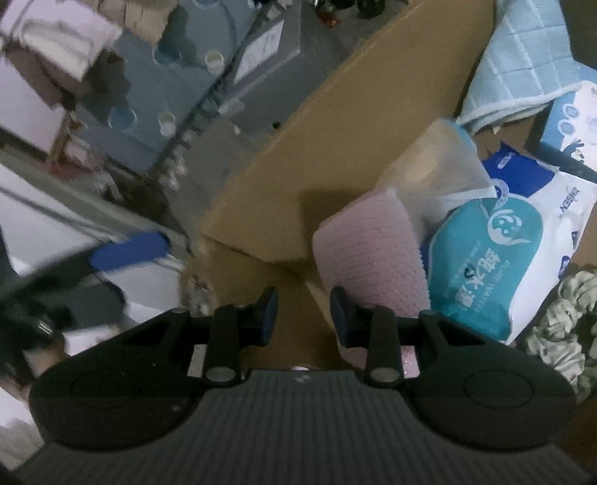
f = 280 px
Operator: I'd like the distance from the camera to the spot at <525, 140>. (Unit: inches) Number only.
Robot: 6
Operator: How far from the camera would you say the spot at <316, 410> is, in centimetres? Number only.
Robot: 5
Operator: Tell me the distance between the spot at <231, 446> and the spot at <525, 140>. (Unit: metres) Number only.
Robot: 0.25
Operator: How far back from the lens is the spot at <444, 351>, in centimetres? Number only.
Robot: 6
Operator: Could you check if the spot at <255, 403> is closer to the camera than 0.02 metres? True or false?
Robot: False
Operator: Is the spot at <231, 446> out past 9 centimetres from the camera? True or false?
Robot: False
